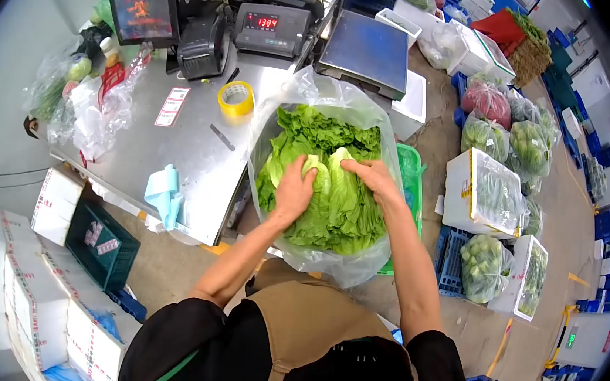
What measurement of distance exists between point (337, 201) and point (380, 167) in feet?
0.358

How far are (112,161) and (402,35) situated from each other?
1644 mm

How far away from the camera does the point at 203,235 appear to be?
52.2cm

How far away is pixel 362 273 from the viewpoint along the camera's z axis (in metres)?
0.465

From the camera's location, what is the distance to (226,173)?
0.577 meters

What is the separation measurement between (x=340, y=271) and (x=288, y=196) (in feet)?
0.723

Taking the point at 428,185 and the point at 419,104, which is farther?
the point at 428,185

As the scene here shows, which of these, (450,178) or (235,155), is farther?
(450,178)

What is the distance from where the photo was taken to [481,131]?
123.2 centimetres

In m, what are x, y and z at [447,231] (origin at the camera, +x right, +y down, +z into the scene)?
(0.991, 0.279, 1.342)

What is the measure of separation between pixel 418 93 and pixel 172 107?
58.98 inches

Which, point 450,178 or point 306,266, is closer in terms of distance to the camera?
point 306,266

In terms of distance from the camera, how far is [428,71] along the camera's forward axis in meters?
1.924

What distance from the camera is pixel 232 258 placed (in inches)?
14.44

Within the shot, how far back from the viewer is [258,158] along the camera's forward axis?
24.28 inches

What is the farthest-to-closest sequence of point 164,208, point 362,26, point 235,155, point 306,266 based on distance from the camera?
point 362,26 > point 235,155 > point 164,208 > point 306,266

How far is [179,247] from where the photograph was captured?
1321 millimetres

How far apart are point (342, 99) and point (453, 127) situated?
177.9cm

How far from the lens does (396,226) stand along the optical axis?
37.7cm

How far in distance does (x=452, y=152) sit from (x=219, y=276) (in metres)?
1.925

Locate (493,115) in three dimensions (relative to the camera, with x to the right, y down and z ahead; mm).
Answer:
(1508, -605, 1273)

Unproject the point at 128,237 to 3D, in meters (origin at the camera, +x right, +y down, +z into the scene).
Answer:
(-1.166, 0.307, 1.148)

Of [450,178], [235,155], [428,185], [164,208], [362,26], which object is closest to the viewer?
[164,208]
